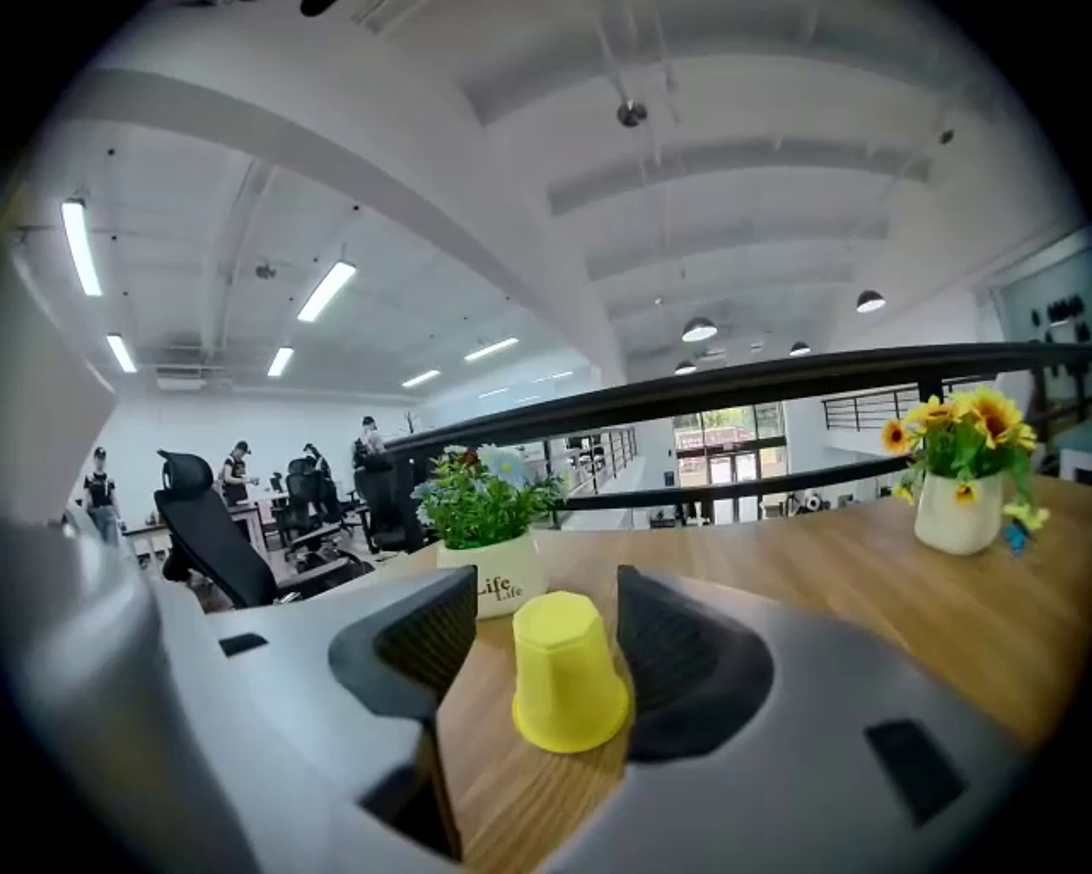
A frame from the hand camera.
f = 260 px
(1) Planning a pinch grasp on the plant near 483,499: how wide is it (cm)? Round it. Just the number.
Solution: 12
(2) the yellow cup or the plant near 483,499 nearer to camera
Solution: yellow cup
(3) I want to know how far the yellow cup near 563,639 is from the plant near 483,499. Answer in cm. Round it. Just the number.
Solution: 17
